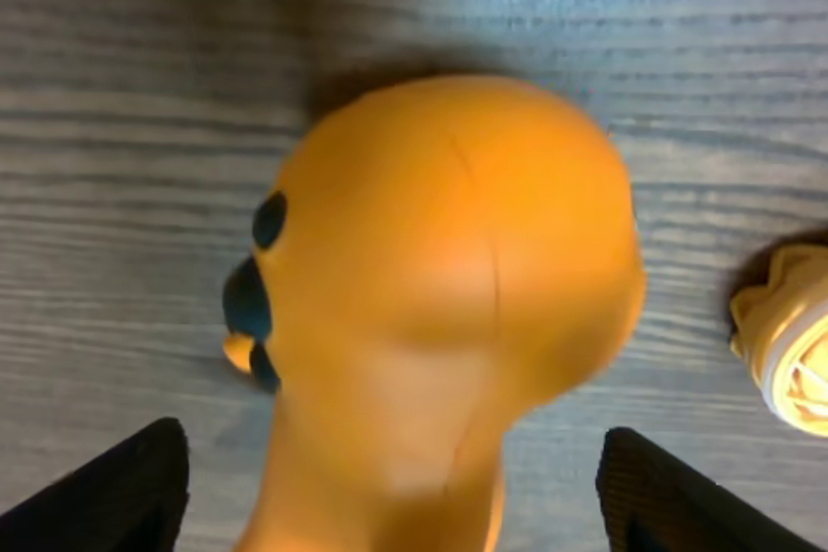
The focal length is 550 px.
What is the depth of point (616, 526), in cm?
8.8
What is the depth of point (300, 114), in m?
0.121
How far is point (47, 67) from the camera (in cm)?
11.6
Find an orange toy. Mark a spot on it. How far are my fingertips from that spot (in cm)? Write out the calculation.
Where the fingertips would meet: pixel (391, 445), depth ~ 9.5 cm
Orange toy: pixel (434, 295), depth ~ 7.0 cm
Forward = object depth - fingertip depth = 7.0 - 9.5 = -2.5 cm
Right of the fingertips ~ 0.6 cm
Down from the fingertips ~ -2.8 cm
Straight-line distance = sqrt(forward**2 + right**2 + down**2) = sqrt((-2.5)**2 + 0.6**2 + (-2.8)**2) = 3.8 cm
